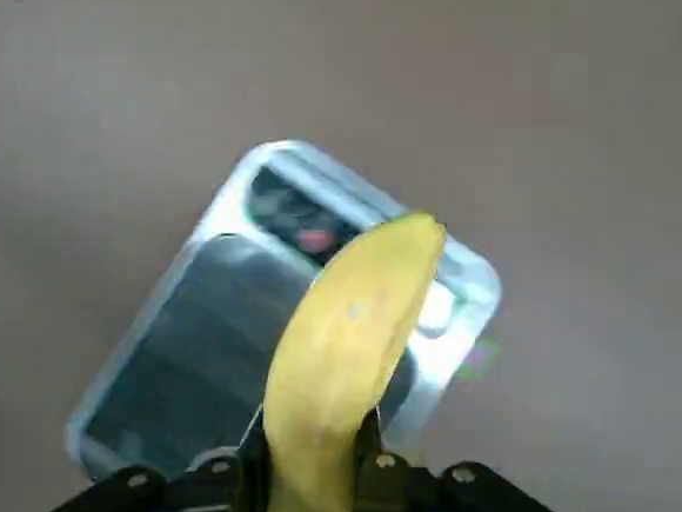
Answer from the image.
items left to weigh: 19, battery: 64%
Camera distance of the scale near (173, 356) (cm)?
Estimated at 25.8 centimetres.
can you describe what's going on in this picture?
a black gripper is holding a yellow banana up close to the camera. behind it, a silver item with dark panels, which looks like a scale, lies on a plain brownish surface.
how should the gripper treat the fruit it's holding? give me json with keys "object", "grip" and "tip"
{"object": "banana", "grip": "gentle", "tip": "squeeze only as much as needed so it doesn't bruise, and set it down softly"}
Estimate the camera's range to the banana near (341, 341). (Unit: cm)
It's 12.7 centimetres away.
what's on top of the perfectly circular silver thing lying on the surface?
the silver thing isn't circular, it's roughly rectangular with rounded corners, and nothing is clearly resting on it.
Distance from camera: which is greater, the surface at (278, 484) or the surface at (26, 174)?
The surface at (26, 174) is deeper.
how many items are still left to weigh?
there are 19 items left to weigh.
